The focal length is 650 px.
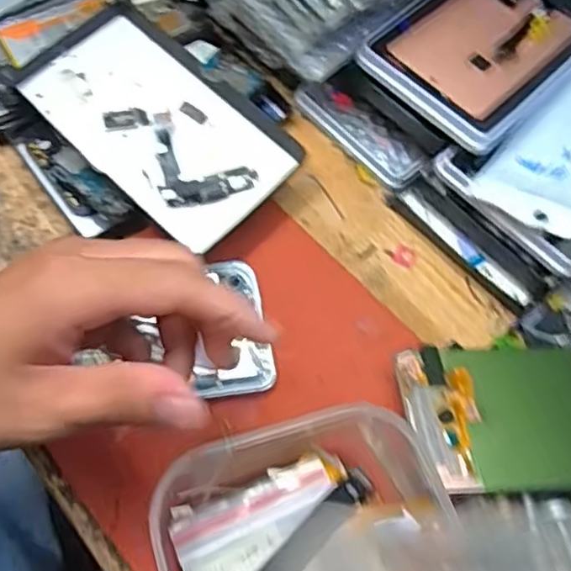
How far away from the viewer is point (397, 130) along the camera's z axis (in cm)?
45.7

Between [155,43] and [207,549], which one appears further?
[155,43]

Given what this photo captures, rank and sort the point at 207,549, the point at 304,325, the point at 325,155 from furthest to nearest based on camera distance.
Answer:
the point at 325,155
the point at 304,325
the point at 207,549

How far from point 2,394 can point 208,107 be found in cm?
25.7

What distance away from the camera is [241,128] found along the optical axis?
0.420 metres

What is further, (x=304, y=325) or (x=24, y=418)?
(x=304, y=325)

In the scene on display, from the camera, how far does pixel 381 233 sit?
448mm

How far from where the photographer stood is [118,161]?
0.398 metres

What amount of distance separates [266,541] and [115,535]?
8.0cm

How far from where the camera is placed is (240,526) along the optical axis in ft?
1.085

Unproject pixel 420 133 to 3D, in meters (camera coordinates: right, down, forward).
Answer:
(0.090, -0.106, 0.452)

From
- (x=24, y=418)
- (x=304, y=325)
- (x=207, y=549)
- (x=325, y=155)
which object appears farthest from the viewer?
(x=325, y=155)

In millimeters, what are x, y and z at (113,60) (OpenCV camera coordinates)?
(-120, -157, 424)

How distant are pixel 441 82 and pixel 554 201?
0.314ft

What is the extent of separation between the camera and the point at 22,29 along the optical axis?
1.395 ft

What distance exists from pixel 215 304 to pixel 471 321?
230mm

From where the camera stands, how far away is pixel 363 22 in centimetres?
42.2

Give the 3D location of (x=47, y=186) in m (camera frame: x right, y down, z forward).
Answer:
(-0.160, -0.066, 0.411)

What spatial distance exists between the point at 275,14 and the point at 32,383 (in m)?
0.284

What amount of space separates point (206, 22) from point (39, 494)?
1.326 feet

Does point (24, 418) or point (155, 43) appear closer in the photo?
point (24, 418)

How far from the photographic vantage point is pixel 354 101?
457 mm

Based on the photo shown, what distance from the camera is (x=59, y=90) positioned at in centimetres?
40.6
